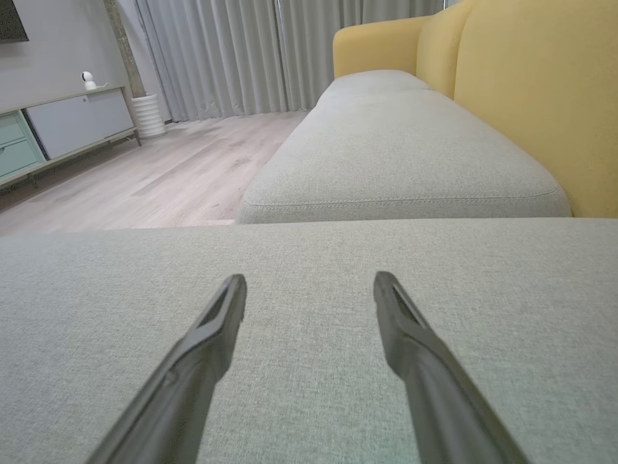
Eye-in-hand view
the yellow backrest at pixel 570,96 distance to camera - 53.2 centimeters
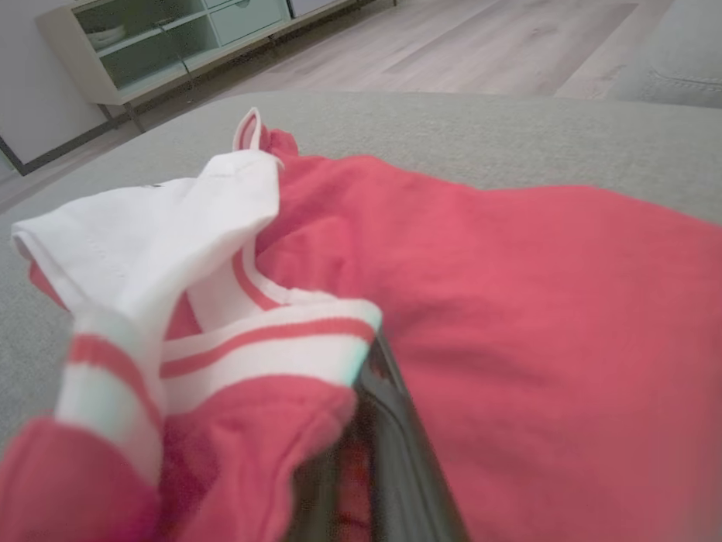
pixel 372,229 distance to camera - 12.2 centimeters
